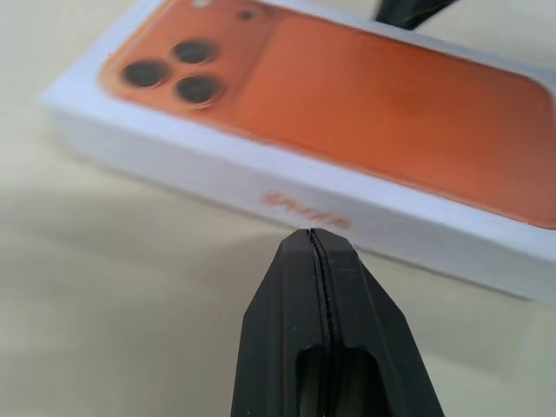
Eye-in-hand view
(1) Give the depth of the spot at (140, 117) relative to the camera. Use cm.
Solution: 10.5 cm
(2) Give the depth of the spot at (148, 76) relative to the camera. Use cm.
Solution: 11.3 cm
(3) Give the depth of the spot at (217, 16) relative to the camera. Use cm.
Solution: 13.1 cm
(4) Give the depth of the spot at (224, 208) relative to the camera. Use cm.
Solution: 13.0 cm
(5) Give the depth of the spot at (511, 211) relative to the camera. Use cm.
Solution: 10.1 cm
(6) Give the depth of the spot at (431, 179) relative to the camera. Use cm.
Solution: 10.3 cm
